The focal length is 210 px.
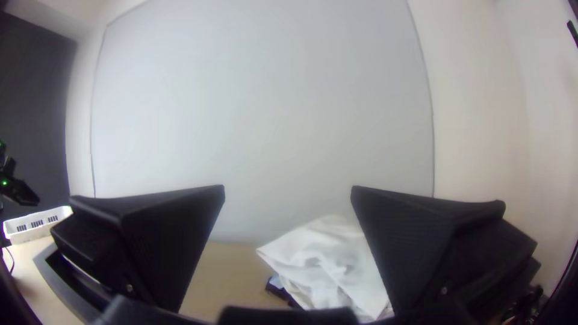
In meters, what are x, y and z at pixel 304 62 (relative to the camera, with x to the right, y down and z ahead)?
(0.057, -0.283, 0.741)

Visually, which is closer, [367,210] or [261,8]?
[367,210]

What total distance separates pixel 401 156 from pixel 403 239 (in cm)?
74.5

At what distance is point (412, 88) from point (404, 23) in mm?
311

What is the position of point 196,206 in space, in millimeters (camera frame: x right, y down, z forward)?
(-37, 27, 74)

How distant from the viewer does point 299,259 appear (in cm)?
32.1

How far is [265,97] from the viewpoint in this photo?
0.750 meters

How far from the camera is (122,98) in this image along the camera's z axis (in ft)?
2.762

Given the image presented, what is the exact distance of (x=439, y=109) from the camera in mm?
679

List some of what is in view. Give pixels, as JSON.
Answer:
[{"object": "cloth", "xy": [328, 259]}]

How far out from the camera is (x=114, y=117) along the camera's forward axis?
0.845 m

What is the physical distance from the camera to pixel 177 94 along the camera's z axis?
0.795 m

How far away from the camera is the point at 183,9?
819 millimetres

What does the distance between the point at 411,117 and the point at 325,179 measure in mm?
413

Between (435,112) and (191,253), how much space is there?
89.5 cm

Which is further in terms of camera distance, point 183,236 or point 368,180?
point 368,180

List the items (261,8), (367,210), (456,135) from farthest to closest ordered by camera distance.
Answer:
(261,8) > (456,135) > (367,210)

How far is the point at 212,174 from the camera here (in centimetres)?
76.0
